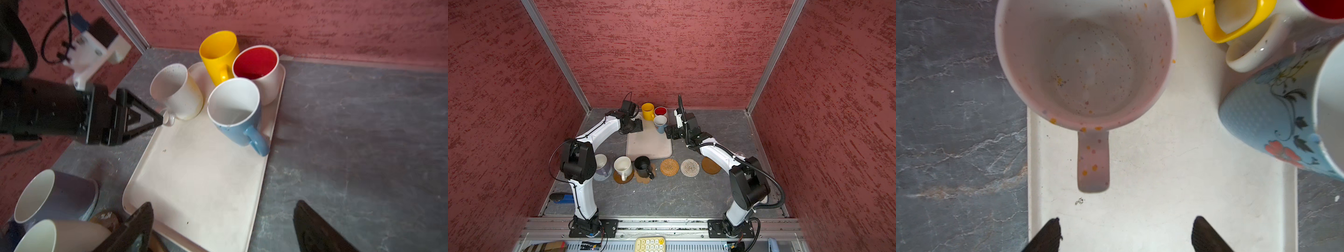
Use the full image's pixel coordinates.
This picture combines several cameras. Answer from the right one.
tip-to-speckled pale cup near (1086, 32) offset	left: 3 cm, up: 7 cm, forward: 13 cm
